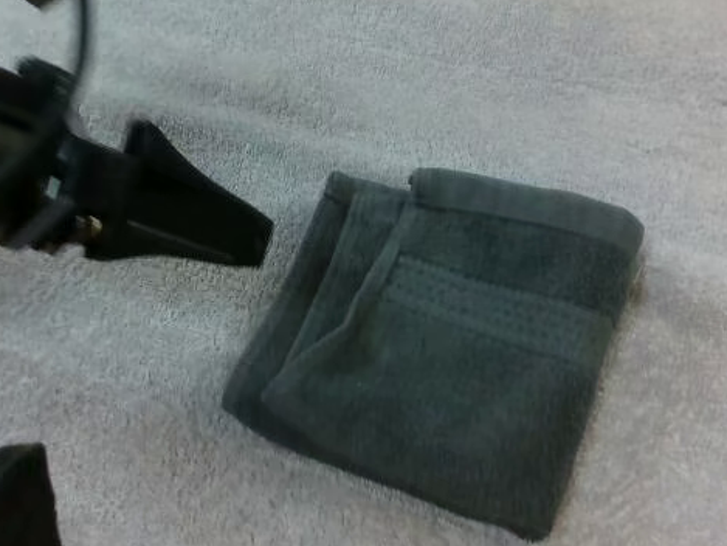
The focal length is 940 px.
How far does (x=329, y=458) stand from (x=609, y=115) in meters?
0.222

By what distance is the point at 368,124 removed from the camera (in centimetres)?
51.1

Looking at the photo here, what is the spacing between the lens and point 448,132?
0.496 metres

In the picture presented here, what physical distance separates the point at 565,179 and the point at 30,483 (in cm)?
40.3

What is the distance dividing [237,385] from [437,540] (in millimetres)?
122

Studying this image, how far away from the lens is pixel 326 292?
0.466 m

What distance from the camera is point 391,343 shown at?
1.461 ft

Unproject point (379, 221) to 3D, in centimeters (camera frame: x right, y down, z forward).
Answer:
(0.8, -2.6, 47.8)

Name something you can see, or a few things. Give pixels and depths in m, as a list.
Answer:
- folded towel (451,348): 0.437 m

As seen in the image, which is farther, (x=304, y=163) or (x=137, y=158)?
(x=304, y=163)

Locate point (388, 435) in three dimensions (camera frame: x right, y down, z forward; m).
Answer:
(0.011, 0.073, 0.424)

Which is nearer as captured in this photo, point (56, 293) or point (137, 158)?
point (137, 158)

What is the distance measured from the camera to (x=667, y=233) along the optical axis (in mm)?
443

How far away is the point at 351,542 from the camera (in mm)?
407

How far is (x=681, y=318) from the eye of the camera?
422 millimetres

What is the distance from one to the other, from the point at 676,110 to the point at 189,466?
0.961 feet

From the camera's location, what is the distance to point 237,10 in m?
0.571
